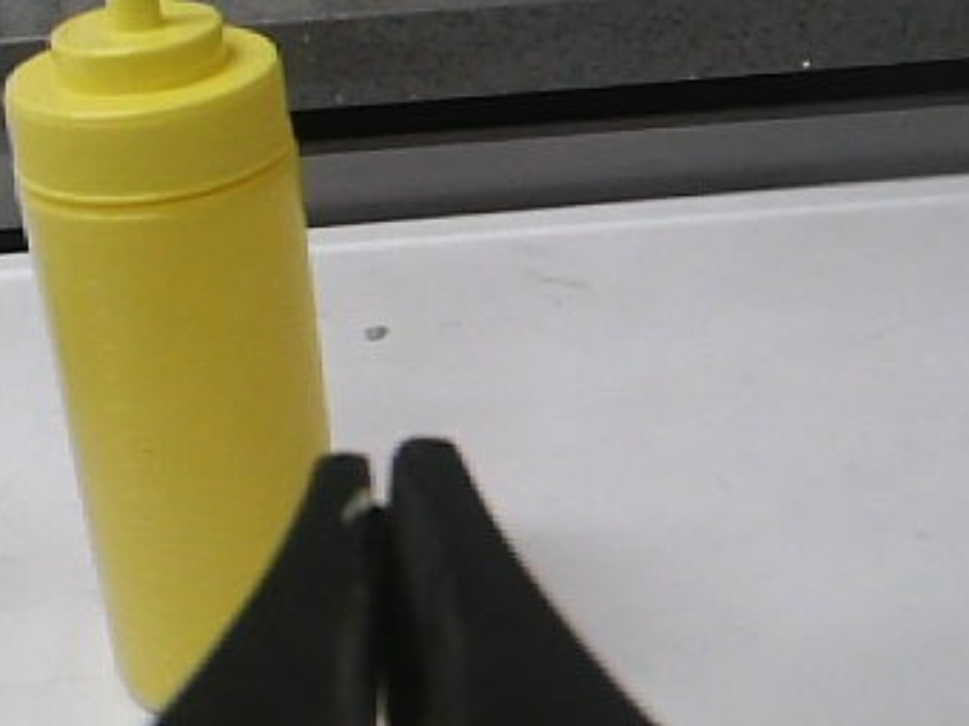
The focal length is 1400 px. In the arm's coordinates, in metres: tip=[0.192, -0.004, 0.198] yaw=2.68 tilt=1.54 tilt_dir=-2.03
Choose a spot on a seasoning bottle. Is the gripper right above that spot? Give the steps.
Seasoning bottle: pixel (172, 345)
Where the gripper would land: below the picture
Error right in the picture ≈ -0.058 m
Error up in the picture ≈ 0.171 m
Picture right, in the arm's axes = (cos(yaw), sin(yaw)) = (cos(2.68), sin(2.68)) = (-0.895, 0.445)
Picture up, in the arm's axes = (-sin(yaw), cos(yaw)) = (-0.445, -0.895)
Move = error right × picture right + error up × picture up = -0.058 × (-0.895, 0.445) + 0.171 × (-0.445, -0.895) = (-0.024, -0.179) m
Goal = tip + move = (0.192, -0.004) + (-0.024, -0.179) = (0.168, -0.183) m
Distance to move = √((-0.024)² + (-0.179)²) = 0.181 m
Lined up (within 0.02 m)? 0.181 ≥ 0.02, so no
